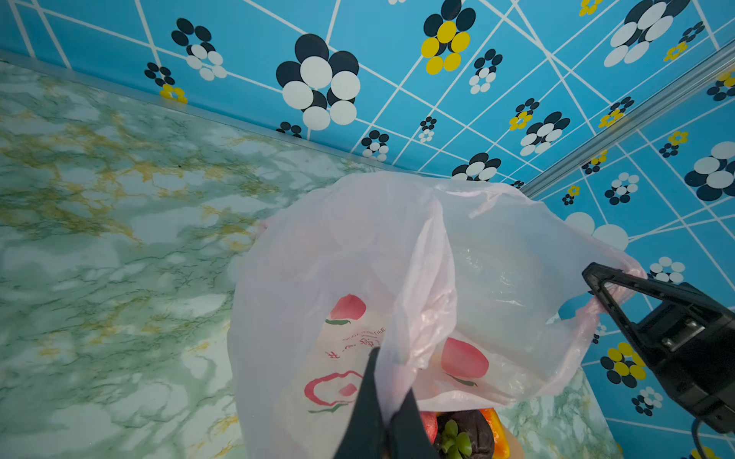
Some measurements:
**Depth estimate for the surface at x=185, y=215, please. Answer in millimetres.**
It's 354 millimetres away.

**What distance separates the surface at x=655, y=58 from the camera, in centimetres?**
Looks like 55 centimetres.

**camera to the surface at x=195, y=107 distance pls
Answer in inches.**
Close to 18 inches.

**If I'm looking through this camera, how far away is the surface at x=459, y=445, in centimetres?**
It's 31 centimetres away.

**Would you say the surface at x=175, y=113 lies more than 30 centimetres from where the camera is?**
Yes.

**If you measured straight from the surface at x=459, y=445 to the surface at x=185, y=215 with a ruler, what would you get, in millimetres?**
Around 448 millimetres.

